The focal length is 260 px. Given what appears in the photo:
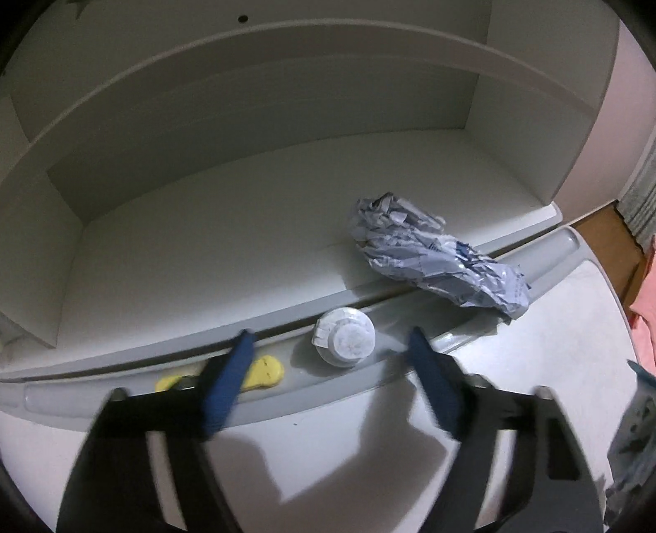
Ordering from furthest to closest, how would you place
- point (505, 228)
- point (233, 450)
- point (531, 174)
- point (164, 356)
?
point (531, 174)
point (505, 228)
point (164, 356)
point (233, 450)

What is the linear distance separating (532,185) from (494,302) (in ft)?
0.599

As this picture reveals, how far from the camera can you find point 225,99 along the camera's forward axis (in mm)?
160

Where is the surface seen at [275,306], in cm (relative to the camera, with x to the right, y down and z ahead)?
(-2.8, 2.1, 13.3)

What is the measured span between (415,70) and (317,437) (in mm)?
293

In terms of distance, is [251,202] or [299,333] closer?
[299,333]

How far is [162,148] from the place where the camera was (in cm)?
17.0

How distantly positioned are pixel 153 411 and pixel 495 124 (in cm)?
34.9

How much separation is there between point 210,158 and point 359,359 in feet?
0.676

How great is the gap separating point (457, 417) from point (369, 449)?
0.162ft

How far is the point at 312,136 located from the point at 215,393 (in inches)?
8.69

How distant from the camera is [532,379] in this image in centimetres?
10.4

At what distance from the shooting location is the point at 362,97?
19.6 cm

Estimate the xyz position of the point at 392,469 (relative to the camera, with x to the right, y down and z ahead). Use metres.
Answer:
(0.030, 0.095, 0.088)

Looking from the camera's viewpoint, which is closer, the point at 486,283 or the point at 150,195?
the point at 486,283

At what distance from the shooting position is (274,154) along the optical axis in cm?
21.3

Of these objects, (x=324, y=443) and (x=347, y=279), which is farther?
(x=347, y=279)

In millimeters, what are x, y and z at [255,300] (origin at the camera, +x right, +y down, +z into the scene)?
(-40, 19, 135)

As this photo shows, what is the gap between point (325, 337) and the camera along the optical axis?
0.360 ft

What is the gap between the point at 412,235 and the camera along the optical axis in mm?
113

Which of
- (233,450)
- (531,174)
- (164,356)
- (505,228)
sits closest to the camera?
(233,450)

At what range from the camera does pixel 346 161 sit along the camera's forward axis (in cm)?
20.4

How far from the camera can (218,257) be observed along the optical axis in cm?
15.3
